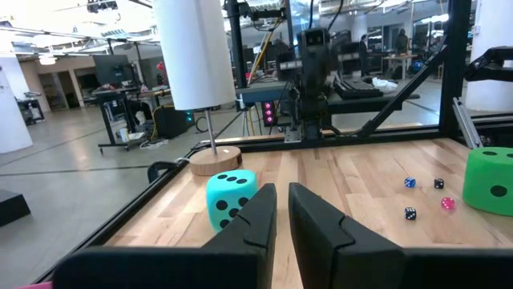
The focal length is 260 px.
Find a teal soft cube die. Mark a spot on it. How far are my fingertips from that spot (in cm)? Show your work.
Where the fingertips would meet: pixel (282, 192), depth ~ 11.0 cm
Teal soft cube die: pixel (232, 185), depth ~ 39.2 cm
Forward = object depth - fingertip depth = 39.2 - 11.0 = 28.2 cm
Right of the fingertips ~ -4.9 cm
Down from the fingertips ~ 3.9 cm
Total distance = sqrt(forward**2 + right**2 + down**2) = sqrt(28.2**2 + (-4.9)**2 + 3.9**2) = 28.9 cm
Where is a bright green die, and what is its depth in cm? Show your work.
Pixel: (489, 173)
Opposite edges: (487, 148), (487, 211)
Span in the image = 211 - 148 = 63 px
Physical span ~ 9.6 cm
Depth = focal length * physical span / span in the image = 260 * 9.6 / 63 = 39.6 cm
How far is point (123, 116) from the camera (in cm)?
387.6
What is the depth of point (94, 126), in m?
5.008
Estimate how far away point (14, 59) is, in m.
4.844
